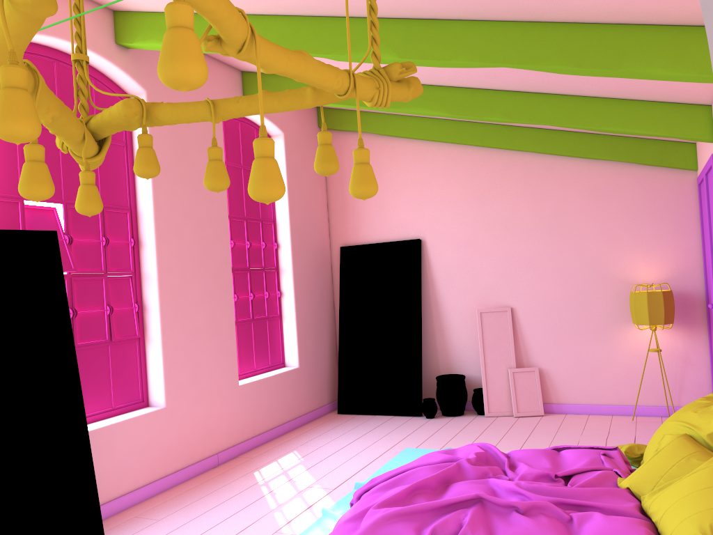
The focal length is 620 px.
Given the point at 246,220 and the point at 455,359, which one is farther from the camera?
the point at 455,359

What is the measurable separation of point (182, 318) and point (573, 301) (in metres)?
4.40

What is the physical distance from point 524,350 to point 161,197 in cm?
451

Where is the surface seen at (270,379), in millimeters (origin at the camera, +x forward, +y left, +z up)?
(7002, 975, -1186)

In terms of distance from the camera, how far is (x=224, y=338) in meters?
6.29

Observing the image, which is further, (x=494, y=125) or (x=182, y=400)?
(x=494, y=125)

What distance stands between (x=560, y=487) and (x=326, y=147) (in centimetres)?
242

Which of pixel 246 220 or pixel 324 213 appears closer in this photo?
pixel 246 220

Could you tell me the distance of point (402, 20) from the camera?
162 inches

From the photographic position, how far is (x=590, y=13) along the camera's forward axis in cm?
348

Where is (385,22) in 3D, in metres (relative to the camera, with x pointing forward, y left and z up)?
(4.17, -0.20, 1.70)

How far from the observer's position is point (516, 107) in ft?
18.4

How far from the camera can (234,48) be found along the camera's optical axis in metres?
1.67

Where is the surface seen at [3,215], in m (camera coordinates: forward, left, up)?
(4.44, 2.54, 0.42)

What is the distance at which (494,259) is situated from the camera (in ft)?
24.9

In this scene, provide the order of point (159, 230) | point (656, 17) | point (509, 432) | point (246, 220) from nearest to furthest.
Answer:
point (656, 17) → point (159, 230) → point (509, 432) → point (246, 220)

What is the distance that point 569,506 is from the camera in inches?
136

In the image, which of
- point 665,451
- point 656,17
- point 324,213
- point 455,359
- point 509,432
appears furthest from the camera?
point 324,213

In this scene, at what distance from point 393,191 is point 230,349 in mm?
3124

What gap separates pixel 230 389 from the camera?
6.32m

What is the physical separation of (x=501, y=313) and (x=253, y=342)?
298cm

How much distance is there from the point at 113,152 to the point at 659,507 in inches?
192

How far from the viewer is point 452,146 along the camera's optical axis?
7783mm
